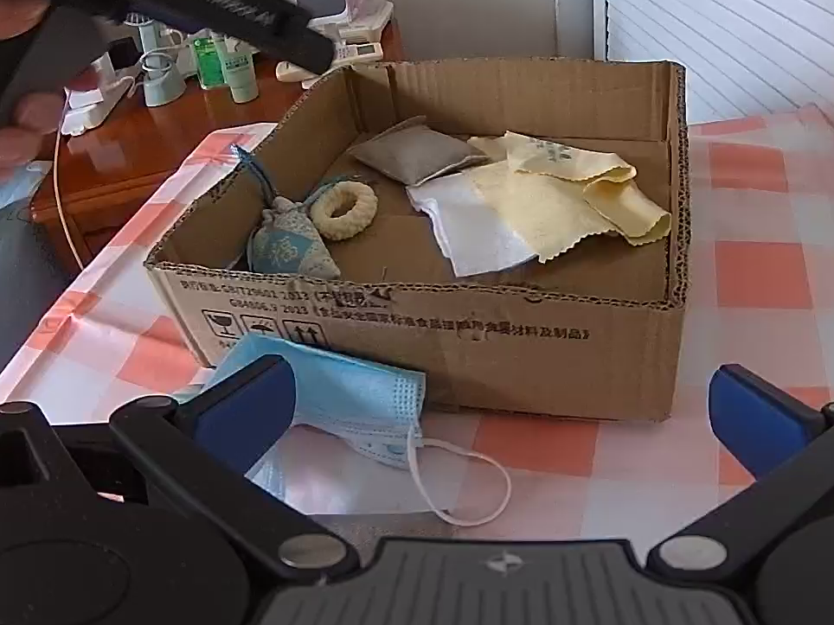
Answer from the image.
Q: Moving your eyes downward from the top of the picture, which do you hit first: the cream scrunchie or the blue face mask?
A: the cream scrunchie
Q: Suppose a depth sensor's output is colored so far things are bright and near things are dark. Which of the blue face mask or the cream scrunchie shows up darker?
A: the blue face mask
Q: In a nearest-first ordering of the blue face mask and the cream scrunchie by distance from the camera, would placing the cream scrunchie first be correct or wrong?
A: wrong
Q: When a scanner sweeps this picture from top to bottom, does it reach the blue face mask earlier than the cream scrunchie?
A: no
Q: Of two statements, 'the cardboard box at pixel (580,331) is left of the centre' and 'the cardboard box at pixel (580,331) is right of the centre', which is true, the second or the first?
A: the second
